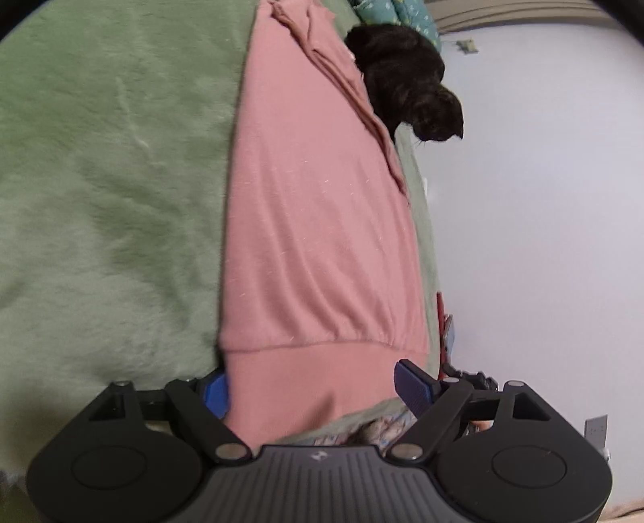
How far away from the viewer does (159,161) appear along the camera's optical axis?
0.381ft

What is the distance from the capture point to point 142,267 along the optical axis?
0.109 m

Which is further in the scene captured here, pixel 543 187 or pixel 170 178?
pixel 543 187

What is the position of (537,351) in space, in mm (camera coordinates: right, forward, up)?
(655, 723, -171)

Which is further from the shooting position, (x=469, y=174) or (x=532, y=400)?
(x=469, y=174)

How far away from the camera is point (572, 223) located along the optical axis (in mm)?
726

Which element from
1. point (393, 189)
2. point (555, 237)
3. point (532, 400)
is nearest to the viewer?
point (532, 400)

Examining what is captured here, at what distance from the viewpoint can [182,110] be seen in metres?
0.128

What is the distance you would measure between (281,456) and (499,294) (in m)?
0.948

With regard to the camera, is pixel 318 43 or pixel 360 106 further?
pixel 360 106

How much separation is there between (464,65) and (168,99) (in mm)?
1683

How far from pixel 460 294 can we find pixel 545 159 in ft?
2.139

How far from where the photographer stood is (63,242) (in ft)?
0.262

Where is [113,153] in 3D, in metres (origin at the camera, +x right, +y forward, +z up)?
(-0.089, 0.097, 0.061)

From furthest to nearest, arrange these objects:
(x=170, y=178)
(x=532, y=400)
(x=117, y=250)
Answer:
(x=170, y=178)
(x=117, y=250)
(x=532, y=400)

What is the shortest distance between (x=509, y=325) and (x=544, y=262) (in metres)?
0.240

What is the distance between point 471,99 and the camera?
1.031 meters

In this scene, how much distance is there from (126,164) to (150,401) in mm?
98

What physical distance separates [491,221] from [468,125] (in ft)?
1.606

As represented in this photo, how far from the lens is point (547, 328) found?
720mm

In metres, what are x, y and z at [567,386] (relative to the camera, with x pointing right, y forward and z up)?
(0.740, 0.640, -0.273)

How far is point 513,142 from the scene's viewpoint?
893 mm

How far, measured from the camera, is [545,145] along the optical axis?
816mm
